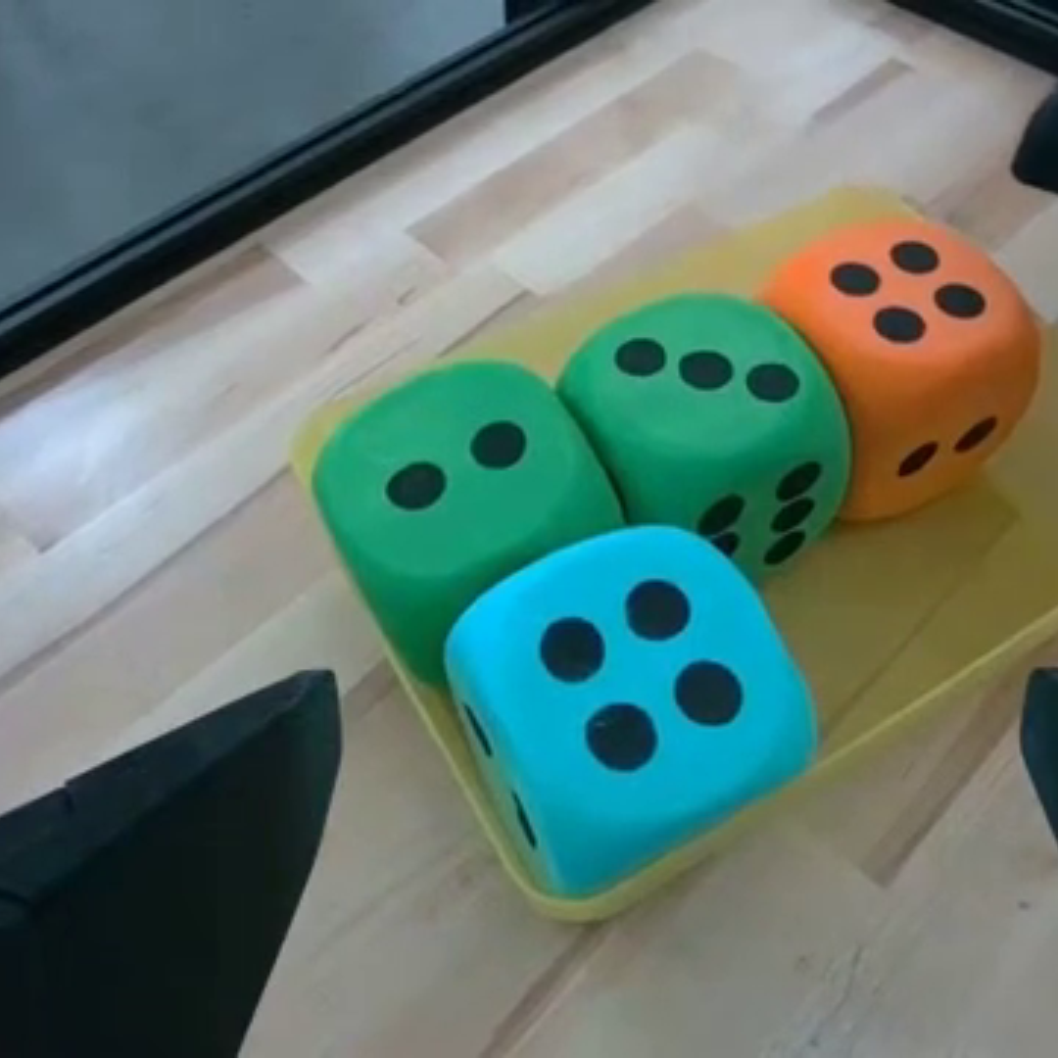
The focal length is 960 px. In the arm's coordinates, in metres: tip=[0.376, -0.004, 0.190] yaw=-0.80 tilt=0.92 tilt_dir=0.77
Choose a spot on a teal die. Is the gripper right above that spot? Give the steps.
Teal die: pixel (630, 692)
Spot straight below the gripper: (638, 976)
Offset right in the picture ≈ -0.003 m
Offset up in the picture ≈ 0.053 m
Picture right, in the arm's axes = (cos(yaw), sin(yaw)) = (cos(-0.80), sin(-0.80)) = (0.697, -0.717)
Picture up, in the arm's axes = (-sin(yaw), cos(yaw)) = (0.717, 0.697)
Move = offset right × picture right + offset up × picture up = -0.003 × (0.697, -0.717) + 0.053 × (0.717, 0.697) = (0.036, 0.039) m
New position = tip + move = (0.376, -0.004) + (0.036, 0.039) = (0.412, 0.035) m
Distance to move = √(0.036² + 0.039²) = 0.053 m
Lined up (within 0.02 m)? 0.053 ≥ 0.02, so no
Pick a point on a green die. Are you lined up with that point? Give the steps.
Green die: pixel (459, 480)
Spot straight below the gripper: (638, 976)
Offset right in the picture ≈ -0.052 m
Offset up in the picture ≈ 0.122 m
Picture right, in the arm's axes = (cos(yaw), sin(yaw)) = (cos(-0.80), sin(-0.80)) = (0.697, -0.717)
Picture up, in the arm's axes = (-sin(yaw), cos(yaw)) = (0.717, 0.697)
Move = offset right × picture right + offset up × picture up = -0.052 × (0.697, -0.717) + 0.122 × (0.717, 0.697) = (0.051, 0.122) m
New position = tip + move = (0.376, -0.004) + (0.051, 0.122) = (0.427, 0.118) m
Distance to move = √(0.051² + 0.122²) = 0.132 m
Lined up (within 0.02 m)? 0.132 ≥ 0.02, so no
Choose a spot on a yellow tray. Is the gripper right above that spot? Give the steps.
Yellow tray: pixel (924, 598)
Spot straight below the gripper: (638, 976)
Offset right in the picture ≈ 0.108 m
Offset up in the picture ≈ 0.127 m
Picture right, in the arm's axes = (cos(yaw), sin(yaw)) = (cos(-0.80), sin(-0.80)) = (0.697, -0.717)
Picture up, in the arm's axes = (-sin(yaw), cos(yaw)) = (0.717, 0.697)
Move = offset right × picture right + offset up × picture up = 0.108 × (0.697, -0.717) + 0.127 × (0.717, 0.697) = (0.166, 0.011) m
New position = tip + move = (0.376, -0.004) + (0.166, 0.011) = (0.542, 0.007) m
Distance to move = √(0.166² + 0.011²) = 0.166 m
Lined up (within 0.02 m)? 0.166 ≥ 0.02, so no
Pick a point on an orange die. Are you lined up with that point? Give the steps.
Orange die: pixel (909, 312)
Spot straight below the gripper: (638, 976)
Offset right in the picture ≈ 0.093 m
Offset up in the picture ≈ 0.190 m
Picture right, in the arm's axes = (cos(yaw), sin(yaw)) = (cos(-0.80), sin(-0.80)) = (0.697, -0.717)
Picture up, in the arm's axes = (-sin(yaw), cos(yaw)) = (0.717, 0.697)
Move = offset right × picture right + offset up × picture up = 0.093 × (0.697, -0.717) + 0.190 × (0.717, 0.697) = (0.201, 0.066) m
New position = tip + move = (0.376, -0.004) + (0.201, 0.066) = (0.577, 0.062) m
Distance to move = √(0.201² + 0.066²) = 0.212 m
Lined up (within 0.02 m)? 0.212 ≥ 0.02, so no
